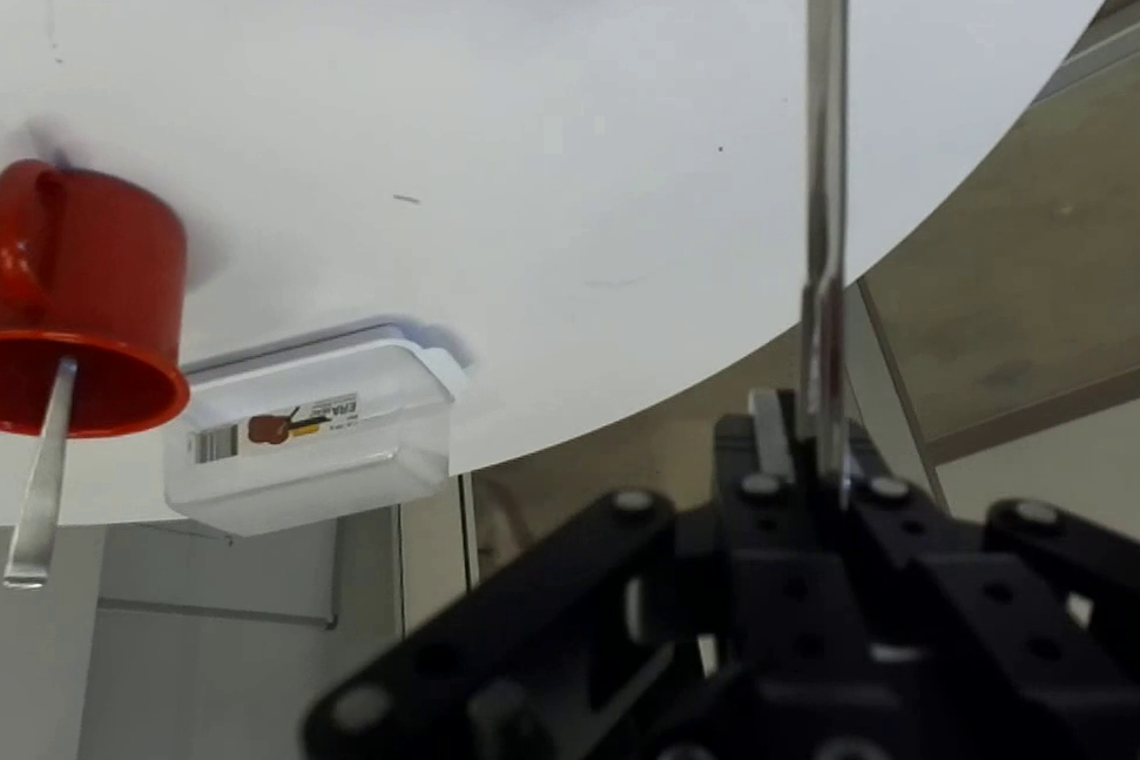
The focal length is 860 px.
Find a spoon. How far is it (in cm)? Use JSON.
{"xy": [42, 481], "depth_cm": 35.9}
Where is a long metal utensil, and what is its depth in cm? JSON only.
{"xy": [825, 163], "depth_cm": 14.1}
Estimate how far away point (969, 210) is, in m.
1.693
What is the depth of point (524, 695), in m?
0.088
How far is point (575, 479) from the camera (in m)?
2.986
